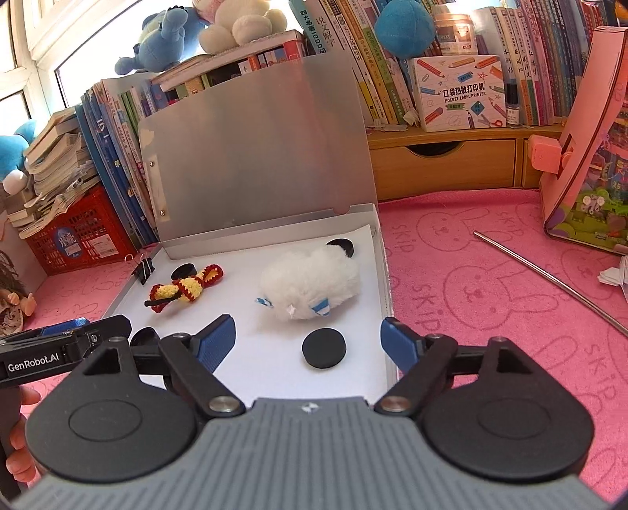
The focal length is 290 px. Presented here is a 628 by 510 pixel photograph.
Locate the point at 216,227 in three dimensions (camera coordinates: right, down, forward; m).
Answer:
(-0.127, -0.030, 0.380)

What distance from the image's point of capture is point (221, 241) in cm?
36.2

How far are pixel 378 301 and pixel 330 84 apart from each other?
238 mm

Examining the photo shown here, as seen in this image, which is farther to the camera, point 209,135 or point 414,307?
point 209,135

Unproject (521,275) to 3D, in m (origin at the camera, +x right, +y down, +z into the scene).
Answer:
(0.197, 0.025, 0.221)

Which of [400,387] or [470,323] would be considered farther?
[470,323]

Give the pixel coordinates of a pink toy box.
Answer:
(589,157)

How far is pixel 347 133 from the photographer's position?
309mm

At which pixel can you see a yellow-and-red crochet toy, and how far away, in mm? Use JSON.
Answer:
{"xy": [185, 290], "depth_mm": 292}

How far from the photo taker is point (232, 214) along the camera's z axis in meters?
0.371

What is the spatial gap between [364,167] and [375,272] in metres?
0.121

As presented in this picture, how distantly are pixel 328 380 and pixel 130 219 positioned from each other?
1.360 feet

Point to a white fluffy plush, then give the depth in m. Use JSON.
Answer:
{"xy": [310, 285], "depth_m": 0.231}

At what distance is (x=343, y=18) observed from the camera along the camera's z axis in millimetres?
299

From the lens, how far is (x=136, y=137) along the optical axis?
0.369m

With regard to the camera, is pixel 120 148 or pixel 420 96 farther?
pixel 120 148

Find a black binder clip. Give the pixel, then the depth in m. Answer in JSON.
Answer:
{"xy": [144, 270], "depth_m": 0.338}

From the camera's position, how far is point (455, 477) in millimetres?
33

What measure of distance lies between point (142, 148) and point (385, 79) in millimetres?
359

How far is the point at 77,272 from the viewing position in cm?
47.3

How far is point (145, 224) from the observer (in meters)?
0.429

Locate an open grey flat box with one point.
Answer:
[382,275]

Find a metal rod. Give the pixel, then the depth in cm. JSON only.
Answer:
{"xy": [550, 277], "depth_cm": 20.3}
